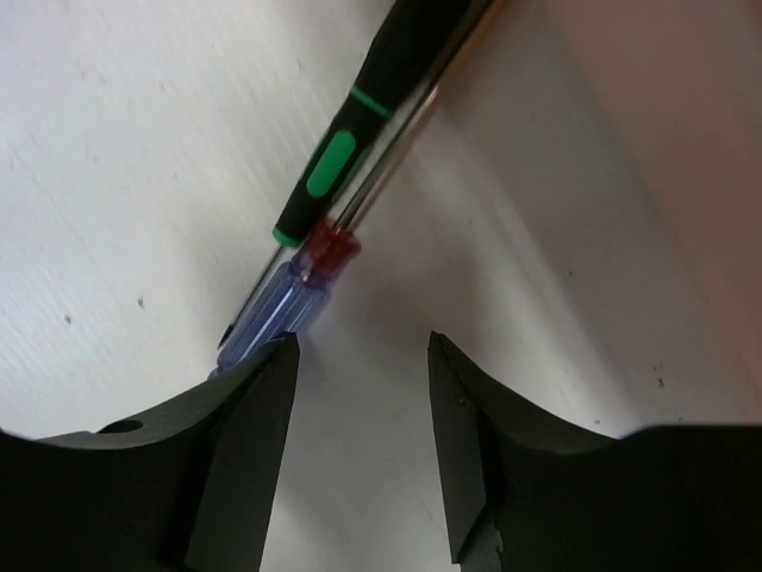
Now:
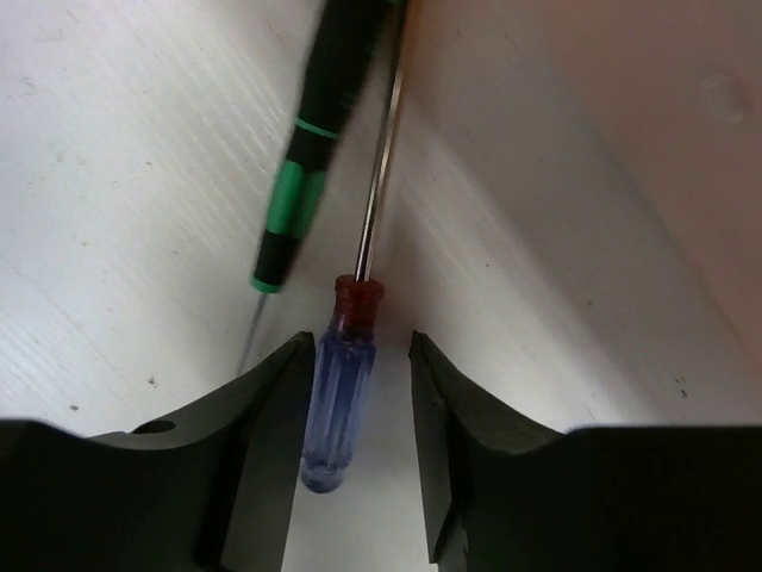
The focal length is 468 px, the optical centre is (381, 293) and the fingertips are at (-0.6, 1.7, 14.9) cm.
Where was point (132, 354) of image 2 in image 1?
[126, 272]
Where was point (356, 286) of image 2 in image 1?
[333, 232]
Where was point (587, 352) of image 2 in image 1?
[563, 325]
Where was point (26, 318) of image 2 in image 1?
[36, 225]
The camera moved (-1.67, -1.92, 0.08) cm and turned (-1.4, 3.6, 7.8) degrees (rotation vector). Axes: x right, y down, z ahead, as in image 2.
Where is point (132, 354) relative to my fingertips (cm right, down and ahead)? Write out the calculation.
Match in image 1: (126, 272)
Lens distortion: small
Corrected for the turn = (126, 272) rotated by (1.4, -3.6, -7.8) degrees = (85, 298)
Shift in y = 298 − 354 = -56 px
Pixels from centre = 298 − 293 = 5 px
Depth = (focal length × move down − pixels from centre × move ahead) ÷ shift = (468 × (-1.92) − 5 × 0.08) ÷ (-56) = (-898.56 − 0.4) ÷ (-56) = -898.96 ÷ (-56) = 16.1 cm
Right of the camera = (x − centre x) × depth ÷ focal length = (132 − 381) × 16.1 ÷ 468 = -8.6 cm
Down from the camera = (y − centre y) × depth ÷ focal length = (354 − 293) × 16.1 ÷ 468 = 2.1 cm
Offset = (right, down, depth) − fingertips = (-8.6, 2.1, 16.1) − (-0.6, 1.7, 14.9) = (-8.0, 0.4, 1.2) cm
Would the fingertips close on that exact spot? no
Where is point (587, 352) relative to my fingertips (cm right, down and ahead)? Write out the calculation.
Match in image 1: (563, 325)
Lens distortion: small
Corrected for the turn = (563, 325) rotated by (1.4, -3.6, -7.8) degrees = (532, 291)
Shift in y = 291 − 352 = -61 px
Pixels from centre = 291 − 293 = -2 px
Depth = (focal length × move down − pixels from centre × move ahead) ÷ shift = (468 × (-1.92) − (-2) × 0.08) ÷ (-61) = (-898.56 − (-0.16)) ÷ (-61) = -898.4 ÷ (-61) = 14.7 cm
Right of the camera = (x − centre x) × depth ÷ focal length = (587 − 381) × 14.7 ÷ 468 = 6.5 cm
Down from the camera = (y − centre y) × depth ÷ focal length = (352 − 293) × 14.7 ÷ 468 = 1.9 cm
Offset = (right, down, depth) − fingertips = (6.5, 1.9, 14.7) − (-0.6, 1.7, 14.9) = (7.1, 0.2, -0.2) cm
Would the fingertips close on that exact spot? no
